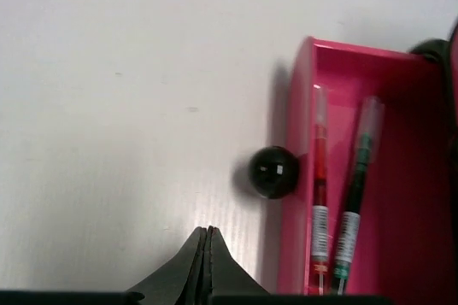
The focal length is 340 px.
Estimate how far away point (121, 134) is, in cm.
20.5
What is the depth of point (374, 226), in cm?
21.5
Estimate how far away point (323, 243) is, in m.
0.196
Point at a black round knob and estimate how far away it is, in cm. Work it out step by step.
Location: (273, 167)
Edge pixels: (273, 146), (273, 198)
Span in pixels = 198 - 146 = 52 px
Physical span ≈ 2.9 cm
Depth = focal length * physical span / span in pixels = 340 * 2.9 / 52 = 19.0 cm
